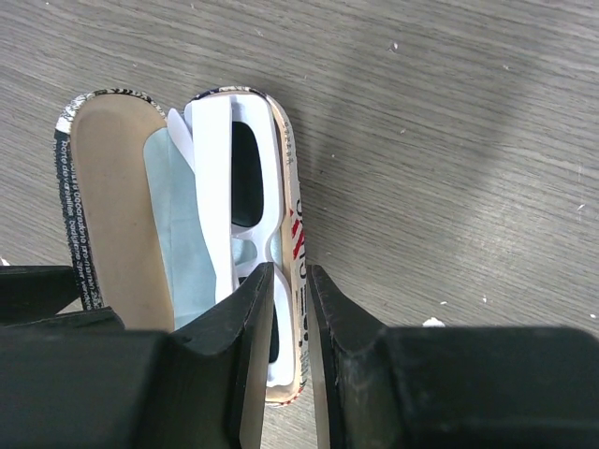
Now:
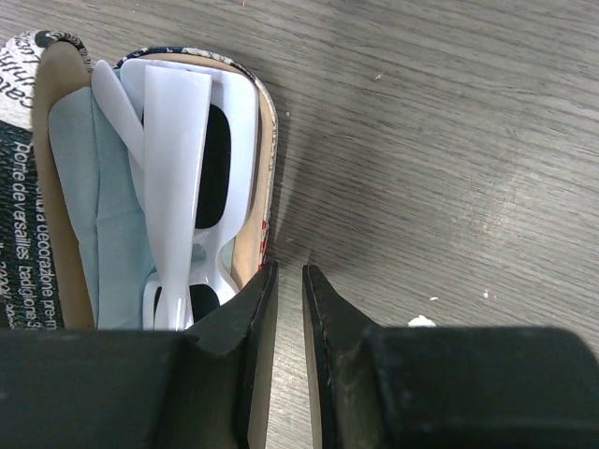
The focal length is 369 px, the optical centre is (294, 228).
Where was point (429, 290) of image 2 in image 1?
[439, 296]
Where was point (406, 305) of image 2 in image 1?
[421, 308]
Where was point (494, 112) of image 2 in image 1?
[487, 159]
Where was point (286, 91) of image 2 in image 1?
[333, 139]
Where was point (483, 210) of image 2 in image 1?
[481, 232]
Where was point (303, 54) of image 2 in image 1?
[347, 114]
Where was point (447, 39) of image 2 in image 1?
[452, 108]
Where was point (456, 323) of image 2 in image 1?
[461, 323]
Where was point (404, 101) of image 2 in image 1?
[421, 149]
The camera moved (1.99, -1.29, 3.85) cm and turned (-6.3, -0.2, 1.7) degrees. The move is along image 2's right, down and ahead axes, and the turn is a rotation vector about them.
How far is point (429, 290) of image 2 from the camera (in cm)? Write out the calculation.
Same point in image 1: (439, 296)
Lens distortion: small
Corrected for the turn = (439, 296) rotated by (6.3, 0.2, -1.7) degrees = (440, 251)
Parallax in y = 251 − 290 = -39 px
Pixels from centre = 251 − 228 = 23 px
Depth = (focal length × move down − pixels from centre × move ahead) / parallax = (369 × (-1.29) − 23 × 3.85) / (-39) = (-476.01 − 88.55) / (-39) = -564.56 / (-39) = 14.5 cm
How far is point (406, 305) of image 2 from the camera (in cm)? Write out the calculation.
Same point in image 1: (421, 308)
Lens distortion: small
Corrected for the turn = (421, 308) rotated by (6.3, 0.2, -1.7) degrees = (422, 263)
Parallax in y = 263 − 305 = -42 px
Pixels from centre = 263 − 228 = 35 px
Depth = (focal length × move down − pixels from centre × move ahead) / parallax = (369 × (-1.29) − 35 × 3.85) / (-42) = (-476.01 − 134.75) / (-42) = -610.76 / (-42) = 14.5 cm
